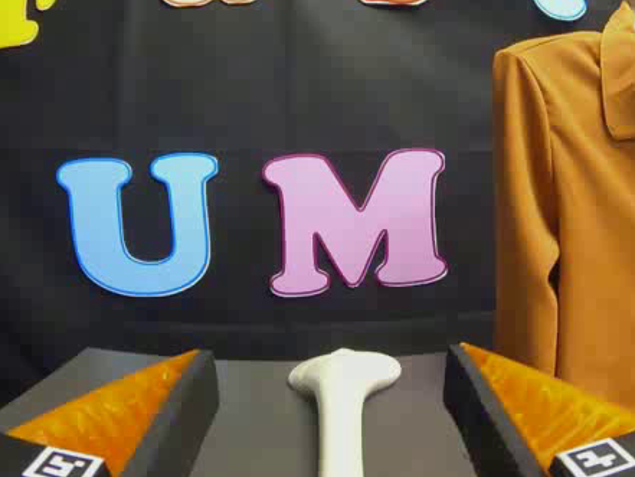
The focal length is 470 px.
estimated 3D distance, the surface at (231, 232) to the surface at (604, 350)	68 centimeters
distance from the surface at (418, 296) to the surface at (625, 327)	57 centimeters
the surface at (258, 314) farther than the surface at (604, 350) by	54 centimeters
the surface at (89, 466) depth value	8 centimeters
